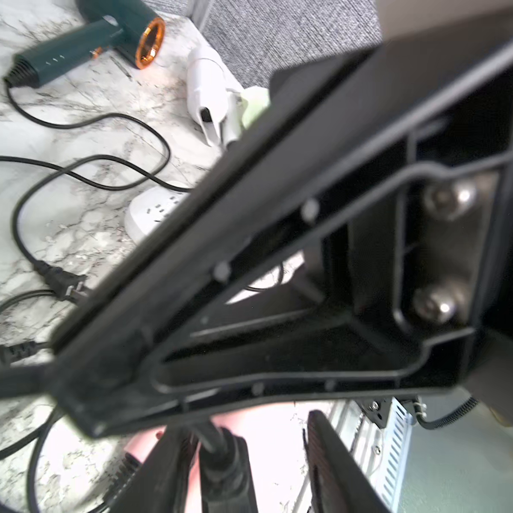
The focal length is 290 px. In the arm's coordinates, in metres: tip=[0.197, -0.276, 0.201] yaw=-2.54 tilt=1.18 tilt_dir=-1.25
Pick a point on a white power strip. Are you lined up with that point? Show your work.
White power strip: at (157, 201)
Spot straight below the gripper: (244, 423)
Gap right in the image ≈ -0.016 m
Gap up in the image ≈ 0.224 m
Image right, in the arm's axes = (cos(yaw), sin(yaw)) = (cos(-2.54), sin(-2.54)) = (-0.824, -0.566)
Image up, in the arm's axes = (-sin(yaw), cos(yaw)) = (0.566, -0.824)
Move = gap right * image right + gap up * image up = -0.016 * (-0.824, -0.566) + 0.224 * (0.566, -0.824) = (0.140, -0.176) m
Goal = tip + move = (0.197, -0.276) + (0.140, -0.176) = (0.337, -0.452) m
Distance to move = sqrt(0.140^2 + (-0.176)^2) = 0.225 m
Lined up (within 0.02 m)? 0.225 >= 0.02, so no
